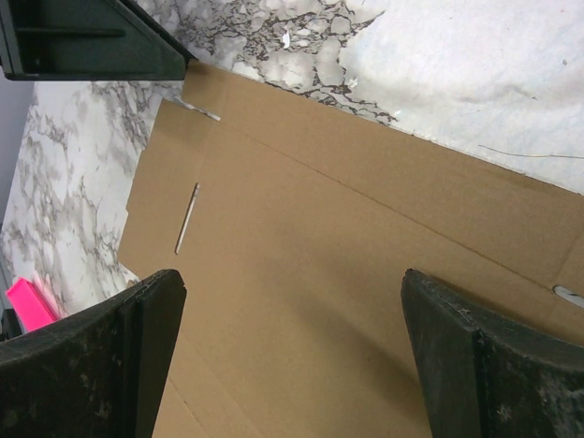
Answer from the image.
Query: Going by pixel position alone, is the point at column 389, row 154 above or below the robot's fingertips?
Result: above
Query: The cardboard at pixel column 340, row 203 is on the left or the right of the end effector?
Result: right
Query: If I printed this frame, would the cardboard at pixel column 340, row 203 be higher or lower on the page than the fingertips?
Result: higher
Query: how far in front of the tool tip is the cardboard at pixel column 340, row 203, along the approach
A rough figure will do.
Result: 0.04 meters
